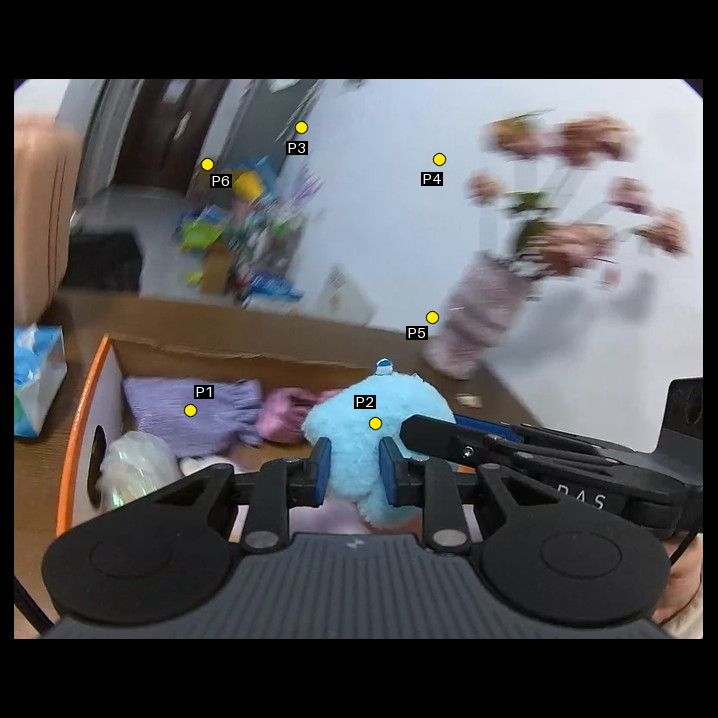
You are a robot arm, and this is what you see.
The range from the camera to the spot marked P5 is 0.980 m.
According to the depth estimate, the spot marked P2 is 0.158 m from the camera.
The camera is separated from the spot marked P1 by 0.249 m.
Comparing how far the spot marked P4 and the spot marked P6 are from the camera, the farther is the spot marked P6.
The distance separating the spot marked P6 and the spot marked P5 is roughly 3.800 m.
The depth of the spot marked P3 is 2.183 m.
